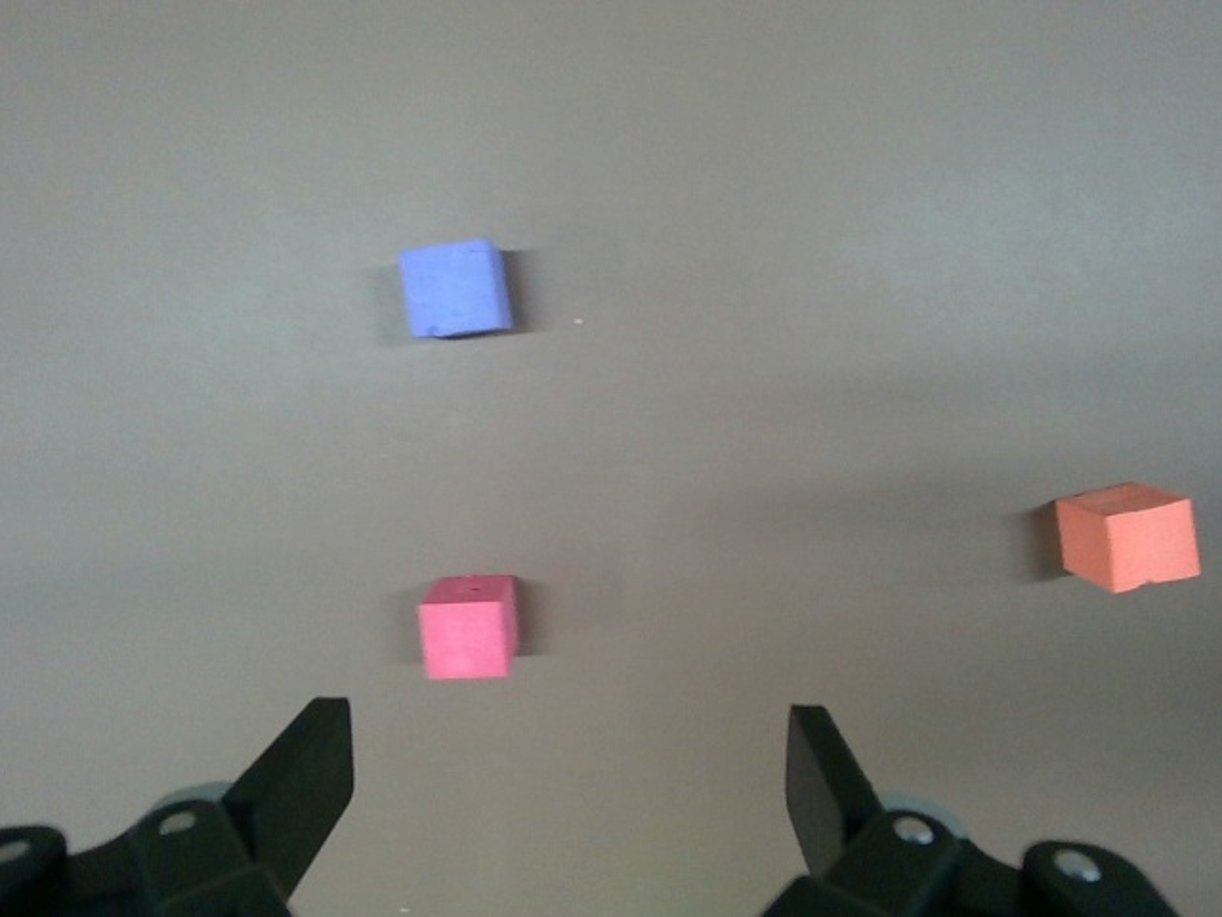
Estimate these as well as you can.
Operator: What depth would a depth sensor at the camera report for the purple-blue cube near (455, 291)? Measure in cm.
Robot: 49.5
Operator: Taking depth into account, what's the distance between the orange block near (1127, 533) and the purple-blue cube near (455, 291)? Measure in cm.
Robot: 50.2
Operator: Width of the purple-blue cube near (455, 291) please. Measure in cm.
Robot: 6.7
